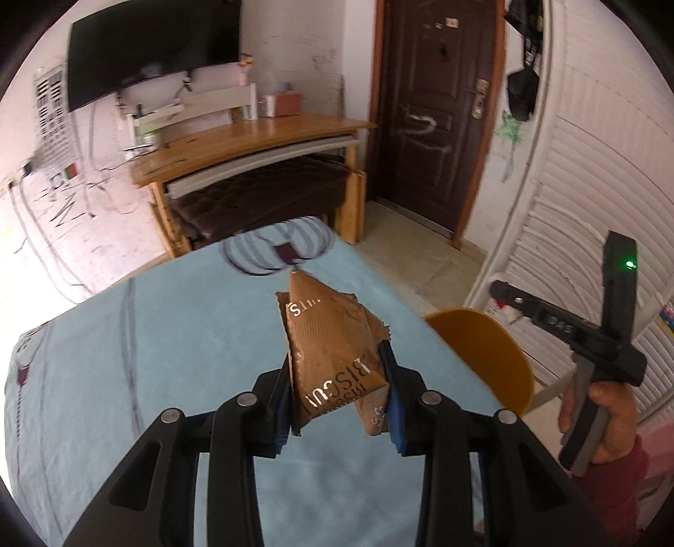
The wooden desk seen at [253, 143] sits 82.1 centimetres from the camera.
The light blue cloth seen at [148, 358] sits 18.9 centimetres from the camera.
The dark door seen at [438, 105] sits 126.4 centimetres from the camera.
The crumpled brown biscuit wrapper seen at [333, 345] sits 9.2 centimetres from the camera.
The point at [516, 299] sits 20.1 centimetres from the camera.
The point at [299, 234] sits 33.4 centimetres from the camera.
